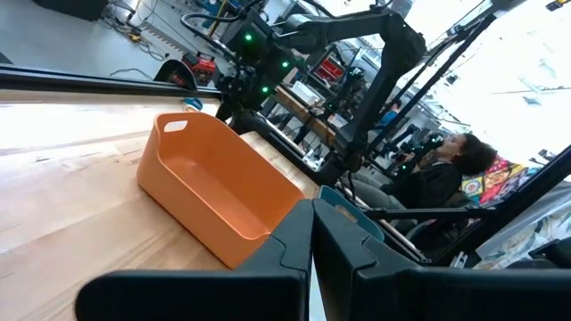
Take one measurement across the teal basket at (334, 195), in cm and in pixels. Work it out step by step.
True span ≈ 13.8 cm
Edges: (320, 188), (383, 233)
Span in pixels = √((383 − 320)² + (233 − 188)²) = 77 px
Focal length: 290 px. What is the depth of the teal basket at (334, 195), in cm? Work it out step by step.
Distance = focal length × true span ÷ span in pixels = 290 × 13.8 ÷ 77 = 52.0 cm
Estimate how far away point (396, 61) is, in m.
0.628
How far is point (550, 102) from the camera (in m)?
3.663
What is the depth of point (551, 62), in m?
3.570
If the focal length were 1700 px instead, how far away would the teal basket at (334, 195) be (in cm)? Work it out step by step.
Distance = focal length × true span ÷ span in pixels = 1700 × 13.8 ÷ 77 = 304.7 cm
